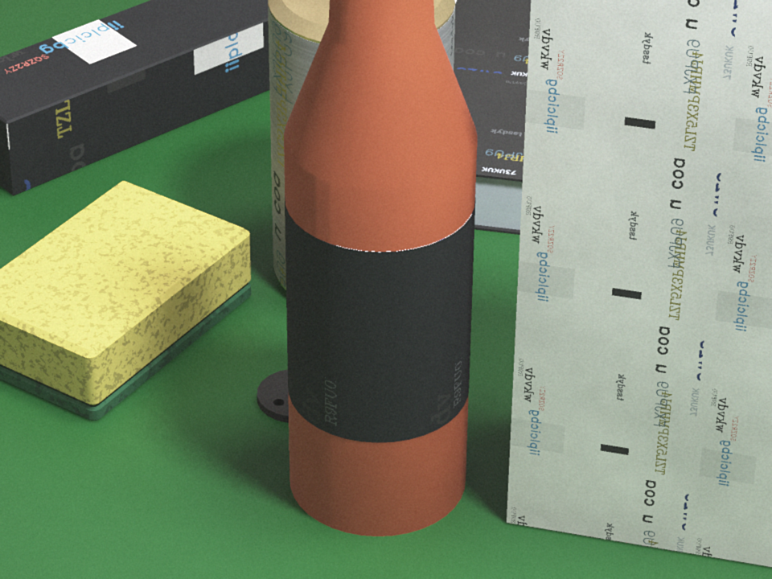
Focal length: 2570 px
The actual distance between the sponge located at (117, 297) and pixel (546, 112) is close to 21.2 centimeters.
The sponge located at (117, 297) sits 91.0 centimeters from the camera.
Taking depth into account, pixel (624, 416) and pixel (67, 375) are 20.2 centimeters apart.
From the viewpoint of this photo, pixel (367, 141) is 76.9 centimeters away.
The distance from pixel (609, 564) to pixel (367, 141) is 17.2 centimeters.
